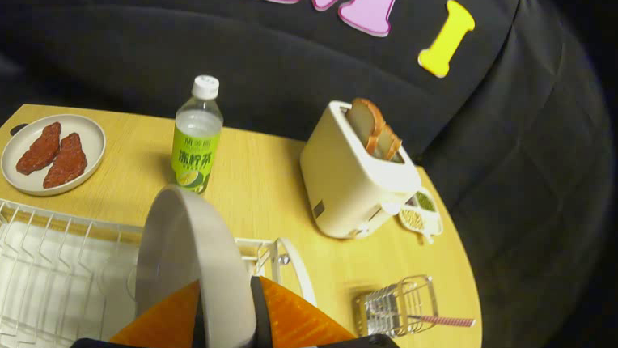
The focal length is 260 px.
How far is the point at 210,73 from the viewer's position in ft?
1.632

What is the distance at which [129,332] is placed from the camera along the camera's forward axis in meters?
0.065

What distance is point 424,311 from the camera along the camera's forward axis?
0.413 metres

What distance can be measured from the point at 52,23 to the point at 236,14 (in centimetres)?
38.7

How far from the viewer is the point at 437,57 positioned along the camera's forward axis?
2.114ft

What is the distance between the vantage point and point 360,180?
36.3 cm

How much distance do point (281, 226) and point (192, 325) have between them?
13.38 inches

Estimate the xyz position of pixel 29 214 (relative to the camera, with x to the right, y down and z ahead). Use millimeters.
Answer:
(-365, 66, 201)

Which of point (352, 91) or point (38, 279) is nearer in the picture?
point (38, 279)

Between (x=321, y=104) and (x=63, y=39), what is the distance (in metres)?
0.638

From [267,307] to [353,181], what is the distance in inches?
11.24

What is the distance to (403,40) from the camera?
0.570m

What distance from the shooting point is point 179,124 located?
0.940ft

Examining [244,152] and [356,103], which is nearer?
[356,103]

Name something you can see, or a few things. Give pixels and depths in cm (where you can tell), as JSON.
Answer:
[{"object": "green-labelled bottle", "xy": [198, 133], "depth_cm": 29.2}, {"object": "small dish", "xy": [421, 212], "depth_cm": 59.4}, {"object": "cream toaster", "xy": [356, 177], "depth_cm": 36.7}, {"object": "white wire dish rack", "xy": [31, 279]}, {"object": "pink handle", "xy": [442, 320]}, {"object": "grey plate", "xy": [187, 254]}]

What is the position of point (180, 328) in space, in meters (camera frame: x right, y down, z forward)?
(-0.044, 0.069, 0.076)

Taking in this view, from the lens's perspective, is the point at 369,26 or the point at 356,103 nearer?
the point at 356,103

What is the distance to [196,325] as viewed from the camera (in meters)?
0.080
